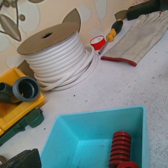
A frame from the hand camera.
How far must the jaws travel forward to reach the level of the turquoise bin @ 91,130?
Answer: 15.5 cm
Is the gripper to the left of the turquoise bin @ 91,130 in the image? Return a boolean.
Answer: false
